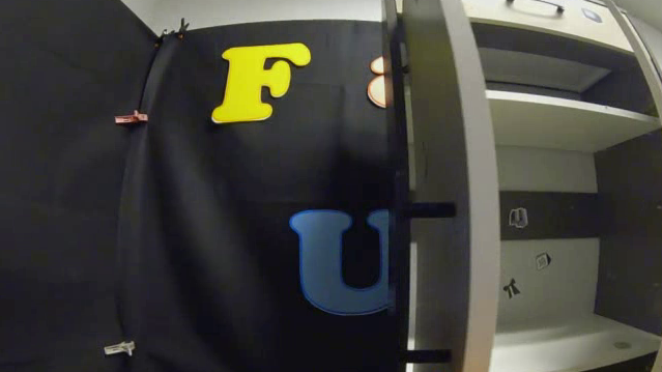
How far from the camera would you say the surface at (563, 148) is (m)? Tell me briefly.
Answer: It's 0.622 metres away.
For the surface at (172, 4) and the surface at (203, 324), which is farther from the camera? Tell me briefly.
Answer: That would be the surface at (172, 4).
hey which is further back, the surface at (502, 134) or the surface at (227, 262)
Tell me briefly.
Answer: I'd go with the surface at (227, 262).
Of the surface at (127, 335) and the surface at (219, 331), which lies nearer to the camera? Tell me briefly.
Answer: The nearer one is the surface at (127, 335).
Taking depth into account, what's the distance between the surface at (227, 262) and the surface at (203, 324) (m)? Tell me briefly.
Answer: About 0.213 metres apart.
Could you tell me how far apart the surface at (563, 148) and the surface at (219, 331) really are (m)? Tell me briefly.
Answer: It comes to 1.010 metres.
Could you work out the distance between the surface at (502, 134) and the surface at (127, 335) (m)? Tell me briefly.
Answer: They're about 1.013 metres apart.
